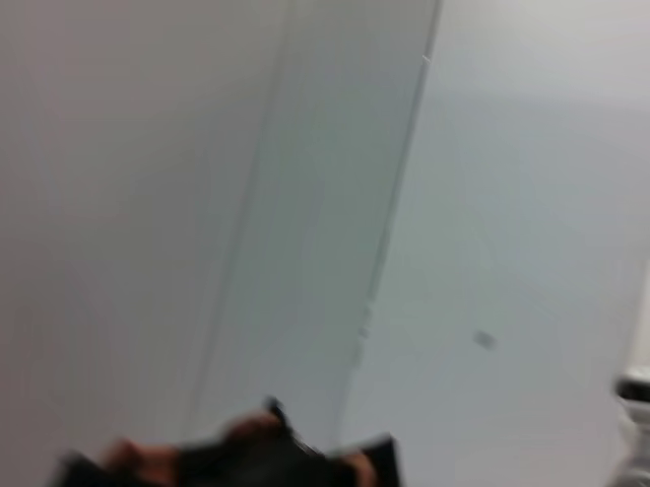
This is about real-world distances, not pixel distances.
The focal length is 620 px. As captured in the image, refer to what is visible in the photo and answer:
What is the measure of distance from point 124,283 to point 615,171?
756mm

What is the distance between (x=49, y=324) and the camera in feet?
1.829

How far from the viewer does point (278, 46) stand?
2.480ft

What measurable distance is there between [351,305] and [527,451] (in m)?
0.349

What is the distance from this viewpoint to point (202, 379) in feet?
2.439

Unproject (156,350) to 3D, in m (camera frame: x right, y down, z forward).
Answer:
(-0.175, 0.113, 0.672)

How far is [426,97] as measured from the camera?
42.72 inches

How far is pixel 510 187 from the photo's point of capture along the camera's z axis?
1016mm

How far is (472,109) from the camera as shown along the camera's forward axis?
1051 millimetres

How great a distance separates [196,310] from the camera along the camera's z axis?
715mm

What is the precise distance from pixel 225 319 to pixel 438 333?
1.374 feet

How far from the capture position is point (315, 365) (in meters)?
0.956

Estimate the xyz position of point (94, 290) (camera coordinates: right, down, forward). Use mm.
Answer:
(-212, 42, 592)

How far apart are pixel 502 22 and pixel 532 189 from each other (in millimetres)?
293

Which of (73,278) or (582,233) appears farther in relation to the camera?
(582,233)

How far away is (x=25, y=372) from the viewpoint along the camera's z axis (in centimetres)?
54.6

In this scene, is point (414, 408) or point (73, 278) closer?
point (73, 278)

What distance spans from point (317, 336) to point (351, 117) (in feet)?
1.103

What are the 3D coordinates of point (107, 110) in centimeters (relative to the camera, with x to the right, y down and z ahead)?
(-19.3, -12.5, 57.1)

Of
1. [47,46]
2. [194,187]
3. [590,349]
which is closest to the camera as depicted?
[47,46]

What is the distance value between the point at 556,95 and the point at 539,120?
45 mm

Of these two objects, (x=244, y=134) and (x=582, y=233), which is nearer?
(x=244, y=134)

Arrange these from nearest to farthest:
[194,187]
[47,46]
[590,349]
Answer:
[47,46] < [194,187] < [590,349]
